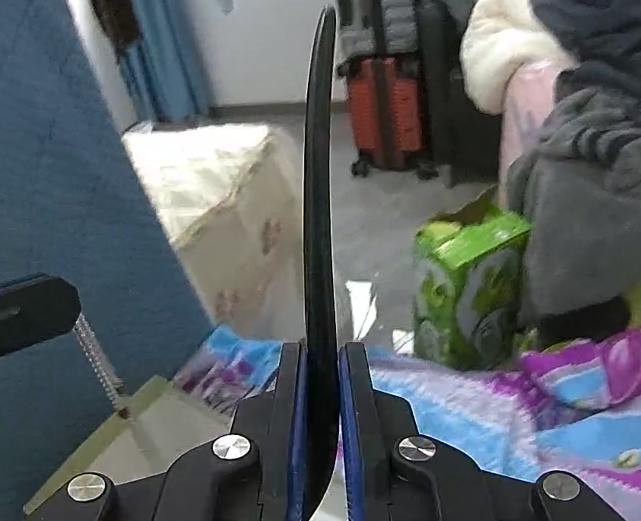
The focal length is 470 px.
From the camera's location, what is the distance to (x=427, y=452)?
0.08 meters

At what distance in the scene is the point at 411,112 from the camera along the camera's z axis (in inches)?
57.78

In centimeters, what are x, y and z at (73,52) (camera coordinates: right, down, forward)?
(-22.4, -18.5, 34.7)

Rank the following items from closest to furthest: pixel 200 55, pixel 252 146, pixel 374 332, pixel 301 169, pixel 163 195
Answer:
pixel 163 195 → pixel 252 146 → pixel 301 169 → pixel 374 332 → pixel 200 55

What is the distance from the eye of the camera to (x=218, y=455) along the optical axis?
76 mm

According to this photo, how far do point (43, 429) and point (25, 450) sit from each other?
1.10 inches

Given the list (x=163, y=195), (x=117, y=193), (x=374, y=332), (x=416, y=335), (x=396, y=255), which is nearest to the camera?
(x=117, y=193)

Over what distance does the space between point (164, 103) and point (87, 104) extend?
2.07 meters

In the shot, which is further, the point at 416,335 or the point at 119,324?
the point at 416,335

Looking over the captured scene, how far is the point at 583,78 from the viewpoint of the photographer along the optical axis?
2.143ft

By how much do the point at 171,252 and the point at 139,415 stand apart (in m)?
0.18

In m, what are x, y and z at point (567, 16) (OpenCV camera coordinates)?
(0.468, -0.452, 0.698)

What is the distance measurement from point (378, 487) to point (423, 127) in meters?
1.55

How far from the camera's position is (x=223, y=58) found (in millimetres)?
2237

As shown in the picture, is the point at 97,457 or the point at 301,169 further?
the point at 301,169

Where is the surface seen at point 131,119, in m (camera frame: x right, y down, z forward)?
(-1.036, -0.764, 2.316)

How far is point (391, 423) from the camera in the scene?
0.09 metres

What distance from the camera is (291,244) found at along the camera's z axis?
0.81m

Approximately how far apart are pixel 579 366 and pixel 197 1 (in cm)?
230.1

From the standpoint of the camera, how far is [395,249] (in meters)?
1.34

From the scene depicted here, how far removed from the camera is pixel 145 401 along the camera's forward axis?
0.39 m

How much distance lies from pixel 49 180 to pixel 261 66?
6.824ft

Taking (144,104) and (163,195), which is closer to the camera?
(163,195)
